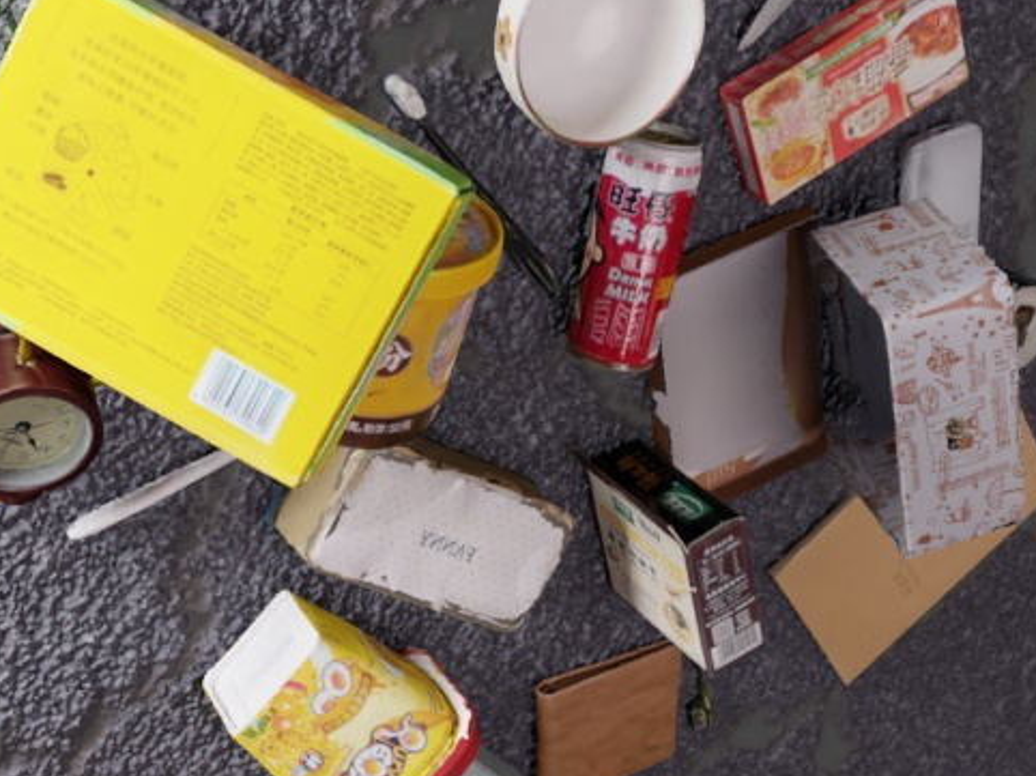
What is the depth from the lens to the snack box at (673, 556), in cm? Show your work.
Edge pixels: (652, 449), (702, 673)
True size across the line of sight ≈ 13.8 cm
Size in the image = √((702 - 652)² + (673 - 449)²) = 230 px
Focal length ≈ 1970 px
Distance from the camera = focal length × true size / size in the image = 1970 × 13.8 / 230 = 118.2 cm
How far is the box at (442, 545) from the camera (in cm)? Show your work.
Edge pixels: (287, 490), (552, 579)
True size across the line of sight ≈ 15.9 cm
Size in the image = √((552 - 287)² + (579 - 490)²) = 280 px
Distance from the camera = focal length × true size / size in the image = 1970 × 15.9 / 280 = 111.9 cm
